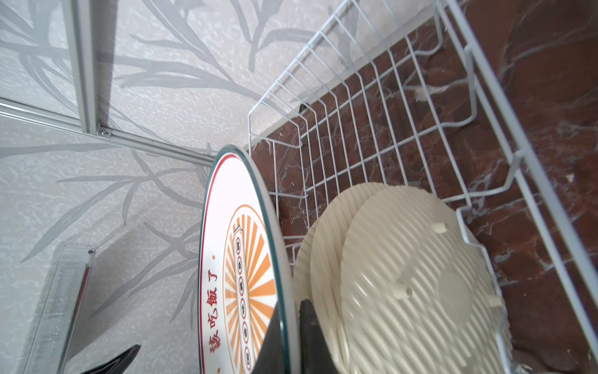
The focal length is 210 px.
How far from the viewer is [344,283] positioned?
5.94 inches

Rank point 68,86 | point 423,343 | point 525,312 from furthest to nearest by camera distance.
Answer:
1. point 68,86
2. point 525,312
3. point 423,343

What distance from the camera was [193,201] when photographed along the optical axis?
2.520 ft

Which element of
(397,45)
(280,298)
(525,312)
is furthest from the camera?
(397,45)

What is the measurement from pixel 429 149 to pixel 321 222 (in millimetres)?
186

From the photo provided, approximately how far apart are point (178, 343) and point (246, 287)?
72.6cm

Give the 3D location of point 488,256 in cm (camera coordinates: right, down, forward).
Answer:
(18.4, 5.9, 19.7)

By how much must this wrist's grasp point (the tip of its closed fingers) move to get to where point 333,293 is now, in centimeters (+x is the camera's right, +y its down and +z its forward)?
(3.2, 2.5, 6.9)

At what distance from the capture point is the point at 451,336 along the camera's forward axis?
5.92 inches

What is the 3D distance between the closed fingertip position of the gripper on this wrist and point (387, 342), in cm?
9.0

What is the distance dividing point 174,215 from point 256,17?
619mm

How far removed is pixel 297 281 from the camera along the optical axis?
0.612 feet

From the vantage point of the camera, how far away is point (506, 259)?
0.20m

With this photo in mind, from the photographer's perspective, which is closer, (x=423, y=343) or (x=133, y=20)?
(x=423, y=343)

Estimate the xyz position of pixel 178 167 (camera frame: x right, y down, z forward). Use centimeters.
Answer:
(-40.9, -7.1, 75.5)

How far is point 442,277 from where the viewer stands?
6.43 inches

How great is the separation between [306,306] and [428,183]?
9.86 inches

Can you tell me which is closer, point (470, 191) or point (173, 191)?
point (470, 191)

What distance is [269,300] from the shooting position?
4.58 inches

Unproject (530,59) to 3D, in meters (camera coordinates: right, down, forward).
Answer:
(0.244, -0.123, 0.215)

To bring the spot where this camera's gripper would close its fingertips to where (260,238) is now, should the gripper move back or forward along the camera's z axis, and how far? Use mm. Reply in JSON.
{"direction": "forward", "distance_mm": 33}

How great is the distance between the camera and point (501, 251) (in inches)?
8.20

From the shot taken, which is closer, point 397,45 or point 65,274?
point 397,45

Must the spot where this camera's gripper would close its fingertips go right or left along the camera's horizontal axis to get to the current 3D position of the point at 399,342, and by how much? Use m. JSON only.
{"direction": "right", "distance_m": 0.072}

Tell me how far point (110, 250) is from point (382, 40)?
2.698ft

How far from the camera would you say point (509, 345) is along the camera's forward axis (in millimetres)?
180

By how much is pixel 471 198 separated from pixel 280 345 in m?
0.26
